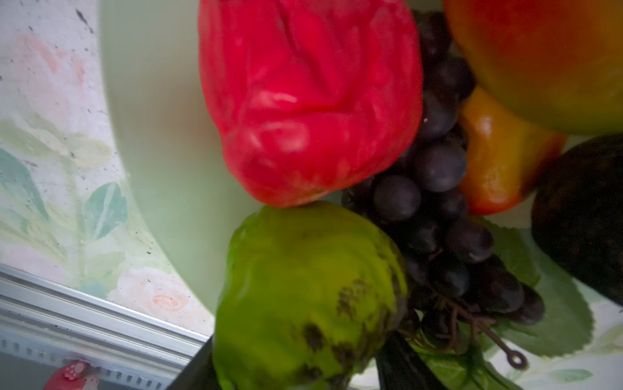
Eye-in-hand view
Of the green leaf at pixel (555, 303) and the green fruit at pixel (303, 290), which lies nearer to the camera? The green fruit
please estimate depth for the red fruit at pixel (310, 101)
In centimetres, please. 4.5 centimetres
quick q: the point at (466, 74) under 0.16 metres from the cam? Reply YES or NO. YES
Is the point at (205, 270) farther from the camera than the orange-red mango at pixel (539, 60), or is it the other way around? The point at (205, 270)
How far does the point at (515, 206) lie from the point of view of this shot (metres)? 0.107 metres
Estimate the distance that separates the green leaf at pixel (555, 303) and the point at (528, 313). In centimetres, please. 1.8 centimetres
